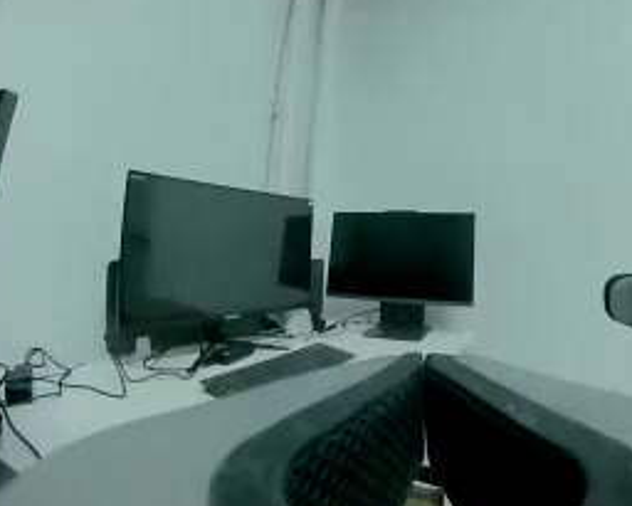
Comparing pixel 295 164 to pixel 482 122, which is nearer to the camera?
pixel 482 122

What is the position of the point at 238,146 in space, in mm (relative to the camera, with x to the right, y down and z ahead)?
(-292, -376, 1344)

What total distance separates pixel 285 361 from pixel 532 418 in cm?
97.4

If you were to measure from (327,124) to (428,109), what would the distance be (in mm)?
455

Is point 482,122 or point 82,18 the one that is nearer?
point 82,18

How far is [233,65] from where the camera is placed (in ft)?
4.20

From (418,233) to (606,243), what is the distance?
67.4cm

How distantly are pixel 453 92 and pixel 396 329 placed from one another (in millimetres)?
970

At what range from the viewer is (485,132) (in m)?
1.27

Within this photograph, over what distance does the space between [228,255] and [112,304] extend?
322mm

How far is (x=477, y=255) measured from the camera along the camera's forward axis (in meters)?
1.31

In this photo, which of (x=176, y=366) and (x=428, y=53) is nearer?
(x=176, y=366)

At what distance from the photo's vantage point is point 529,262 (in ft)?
3.94

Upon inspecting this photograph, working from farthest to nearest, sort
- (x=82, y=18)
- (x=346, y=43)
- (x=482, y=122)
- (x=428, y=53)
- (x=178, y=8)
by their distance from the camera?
(x=346, y=43)
(x=428, y=53)
(x=482, y=122)
(x=178, y=8)
(x=82, y=18)

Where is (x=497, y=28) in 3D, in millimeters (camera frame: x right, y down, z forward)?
(717, -922, 1220)

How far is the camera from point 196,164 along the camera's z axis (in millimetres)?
1225

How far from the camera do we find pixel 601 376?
1.06 metres

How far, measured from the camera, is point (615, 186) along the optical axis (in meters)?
1.00

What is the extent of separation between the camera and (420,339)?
4.105 feet

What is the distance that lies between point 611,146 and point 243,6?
58.61 inches

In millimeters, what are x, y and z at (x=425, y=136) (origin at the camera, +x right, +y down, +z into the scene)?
(437, -469, 1412)

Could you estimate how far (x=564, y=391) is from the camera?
0.239 ft

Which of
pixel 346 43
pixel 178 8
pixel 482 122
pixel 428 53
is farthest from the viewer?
pixel 346 43
